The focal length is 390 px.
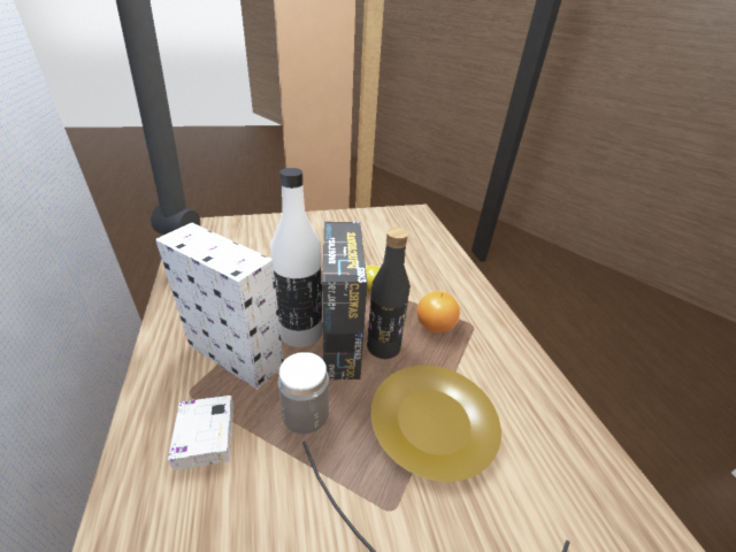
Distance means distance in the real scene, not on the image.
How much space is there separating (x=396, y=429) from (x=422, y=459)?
2.14 inches

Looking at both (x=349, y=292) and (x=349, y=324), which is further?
(x=349, y=324)

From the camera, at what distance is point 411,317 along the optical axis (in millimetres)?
744

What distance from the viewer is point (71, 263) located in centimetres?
80.2

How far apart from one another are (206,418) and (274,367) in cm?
12.3

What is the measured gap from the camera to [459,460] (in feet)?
1.676

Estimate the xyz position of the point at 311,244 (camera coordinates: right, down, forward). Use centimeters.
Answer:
(-8.3, -4.6, 56.4)

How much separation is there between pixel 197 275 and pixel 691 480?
1835 mm

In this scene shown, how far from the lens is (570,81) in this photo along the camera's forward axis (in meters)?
2.284

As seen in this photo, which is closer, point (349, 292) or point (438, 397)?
point (349, 292)

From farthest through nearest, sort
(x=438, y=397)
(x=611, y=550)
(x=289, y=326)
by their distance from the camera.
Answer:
(x=289, y=326) → (x=438, y=397) → (x=611, y=550)

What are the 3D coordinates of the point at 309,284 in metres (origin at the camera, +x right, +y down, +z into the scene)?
(-0.090, 0.013, 0.595)

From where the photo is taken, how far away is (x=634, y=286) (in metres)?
2.372

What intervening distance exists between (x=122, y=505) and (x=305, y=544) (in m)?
0.222

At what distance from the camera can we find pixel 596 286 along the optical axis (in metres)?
2.349

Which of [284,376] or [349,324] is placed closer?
[284,376]

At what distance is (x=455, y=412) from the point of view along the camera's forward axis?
57.7cm

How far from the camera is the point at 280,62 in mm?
1799

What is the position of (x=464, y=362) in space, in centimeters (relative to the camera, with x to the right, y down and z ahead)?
(16.5, 14.9, 66.2)

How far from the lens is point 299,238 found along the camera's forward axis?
21.71 inches

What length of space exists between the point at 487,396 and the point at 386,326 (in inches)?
7.33

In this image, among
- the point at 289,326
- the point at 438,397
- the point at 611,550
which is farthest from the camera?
the point at 289,326

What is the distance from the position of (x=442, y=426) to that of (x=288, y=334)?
287 millimetres
